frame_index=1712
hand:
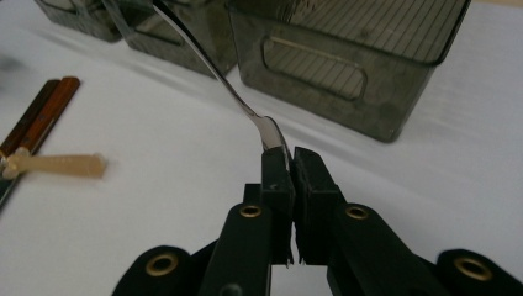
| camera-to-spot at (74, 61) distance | 32.6cm. |
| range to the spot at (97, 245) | 18.4cm. |
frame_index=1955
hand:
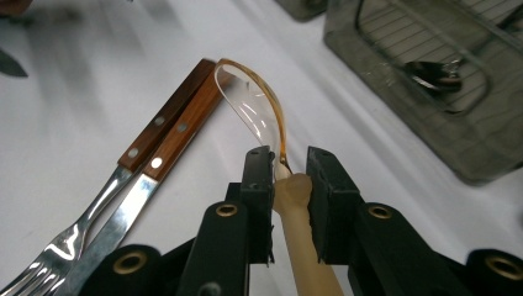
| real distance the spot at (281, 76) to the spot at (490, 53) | 12.0cm. |
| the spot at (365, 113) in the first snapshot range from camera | 19.6cm. |
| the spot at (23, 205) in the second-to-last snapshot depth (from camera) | 21.2cm. |
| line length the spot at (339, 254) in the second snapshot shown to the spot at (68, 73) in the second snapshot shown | 24.8cm. |
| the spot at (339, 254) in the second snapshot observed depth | 7.1cm. |
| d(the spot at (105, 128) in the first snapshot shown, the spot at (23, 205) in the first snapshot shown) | 8.6cm. |
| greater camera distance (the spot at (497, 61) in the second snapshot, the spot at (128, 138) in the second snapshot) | The spot at (128, 138) in the second snapshot. |
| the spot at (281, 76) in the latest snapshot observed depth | 19.8cm. |
